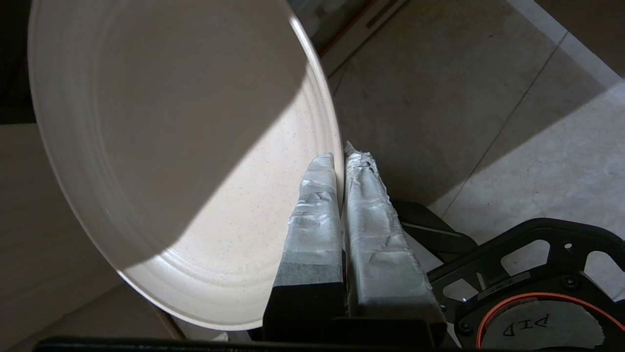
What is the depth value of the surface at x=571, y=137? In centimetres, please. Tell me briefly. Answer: That's 56.0 cm.
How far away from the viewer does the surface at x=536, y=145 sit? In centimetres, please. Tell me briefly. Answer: 58.3 cm, roughly.
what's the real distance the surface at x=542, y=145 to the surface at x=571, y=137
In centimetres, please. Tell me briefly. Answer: Close to 4.5 cm.
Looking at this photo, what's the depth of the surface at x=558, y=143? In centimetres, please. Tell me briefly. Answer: Close to 56.9 cm.
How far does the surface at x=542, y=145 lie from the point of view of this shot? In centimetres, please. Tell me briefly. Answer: Roughly 57.9 cm from the viewpoint.
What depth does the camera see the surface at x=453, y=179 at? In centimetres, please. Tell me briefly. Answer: Roughly 65.4 cm.
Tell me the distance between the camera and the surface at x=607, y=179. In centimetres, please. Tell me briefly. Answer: Around 55.3 cm.
